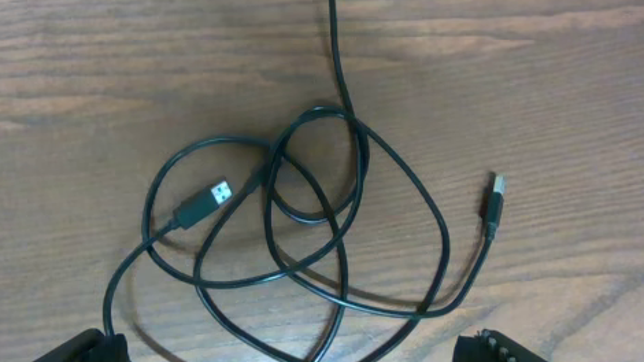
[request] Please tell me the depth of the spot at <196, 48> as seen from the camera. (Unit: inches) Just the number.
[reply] 13
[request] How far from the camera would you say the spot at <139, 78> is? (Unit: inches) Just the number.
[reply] 12
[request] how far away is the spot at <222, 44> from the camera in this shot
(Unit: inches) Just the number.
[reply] 13
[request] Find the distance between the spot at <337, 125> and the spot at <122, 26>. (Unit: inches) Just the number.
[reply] 7
